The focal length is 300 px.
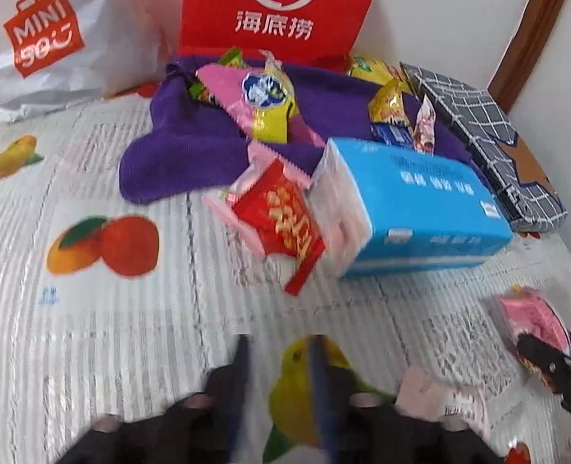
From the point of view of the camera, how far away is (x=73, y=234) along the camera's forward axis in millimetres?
170

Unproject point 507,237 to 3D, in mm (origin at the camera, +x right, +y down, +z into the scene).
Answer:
(183, -2, 197)

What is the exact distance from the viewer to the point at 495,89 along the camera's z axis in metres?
0.544

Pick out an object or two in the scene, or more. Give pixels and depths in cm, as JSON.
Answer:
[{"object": "blue tissue pack", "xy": [422, 202], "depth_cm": 17.9}, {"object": "red snack packet", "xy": [279, 221], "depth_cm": 18.0}, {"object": "purple towel", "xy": [187, 158], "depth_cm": 20.1}]

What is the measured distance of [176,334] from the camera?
149 millimetres

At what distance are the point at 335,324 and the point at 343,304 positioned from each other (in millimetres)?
16

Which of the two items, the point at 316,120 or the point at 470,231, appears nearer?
the point at 470,231

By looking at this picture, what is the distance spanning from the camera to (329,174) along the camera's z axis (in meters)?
0.206

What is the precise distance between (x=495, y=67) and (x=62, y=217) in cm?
85.5

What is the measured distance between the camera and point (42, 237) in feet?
0.535

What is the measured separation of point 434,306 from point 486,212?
87mm

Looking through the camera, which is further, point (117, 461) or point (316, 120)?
point (316, 120)

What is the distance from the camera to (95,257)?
6.47 inches

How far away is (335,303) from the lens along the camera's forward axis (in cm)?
18.5

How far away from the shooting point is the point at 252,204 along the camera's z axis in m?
0.181

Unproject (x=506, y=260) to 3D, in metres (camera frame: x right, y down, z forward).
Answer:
(0.246, 0.023, 0.266)

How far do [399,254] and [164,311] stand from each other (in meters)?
0.148

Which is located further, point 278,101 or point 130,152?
point 278,101
